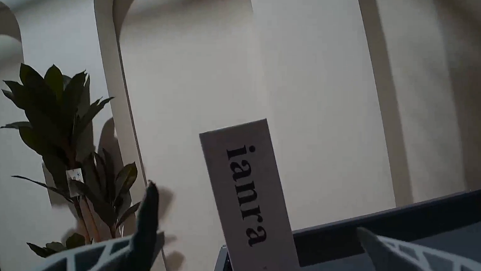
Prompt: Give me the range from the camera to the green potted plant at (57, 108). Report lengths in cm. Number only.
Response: 125.2

